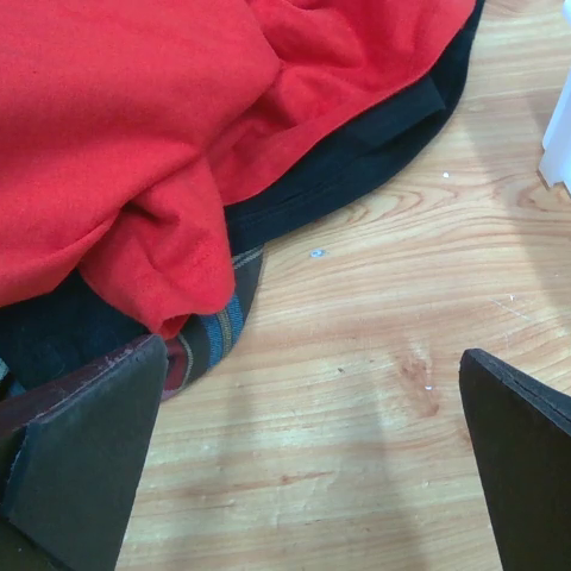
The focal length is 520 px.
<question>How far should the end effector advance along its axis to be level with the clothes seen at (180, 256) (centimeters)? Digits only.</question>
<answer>5.3</answer>
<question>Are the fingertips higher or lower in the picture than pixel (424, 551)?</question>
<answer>Higher.</answer>
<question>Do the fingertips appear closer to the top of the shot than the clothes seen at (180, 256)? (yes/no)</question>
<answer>No.</answer>
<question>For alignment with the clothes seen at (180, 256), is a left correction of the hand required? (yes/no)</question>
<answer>Yes.</answer>
